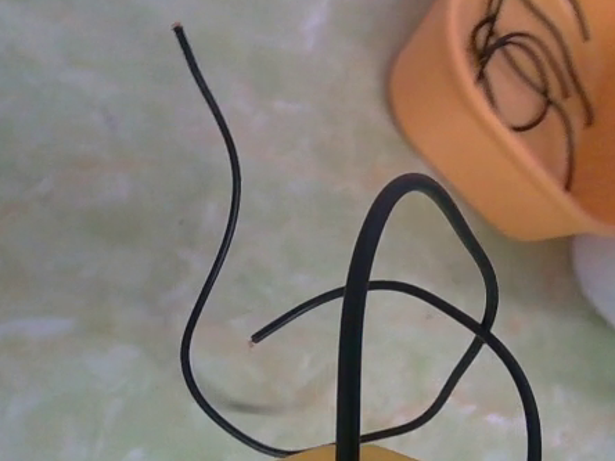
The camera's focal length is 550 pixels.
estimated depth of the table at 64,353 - 20 cm
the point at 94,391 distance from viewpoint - 20 cm
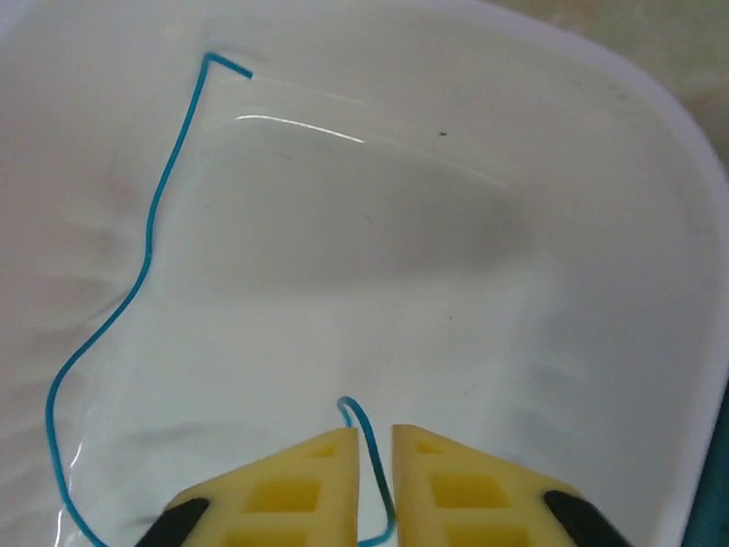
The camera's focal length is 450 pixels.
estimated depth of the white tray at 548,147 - 11 cm
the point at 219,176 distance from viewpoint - 14 cm
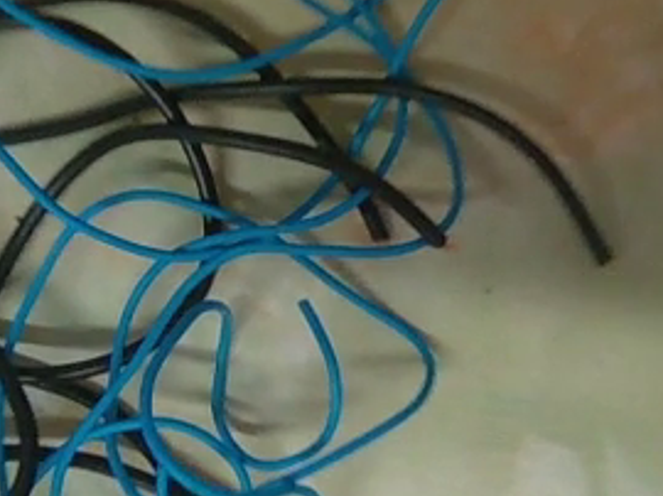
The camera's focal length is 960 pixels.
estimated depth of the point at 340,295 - 18 cm
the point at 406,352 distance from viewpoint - 17 cm
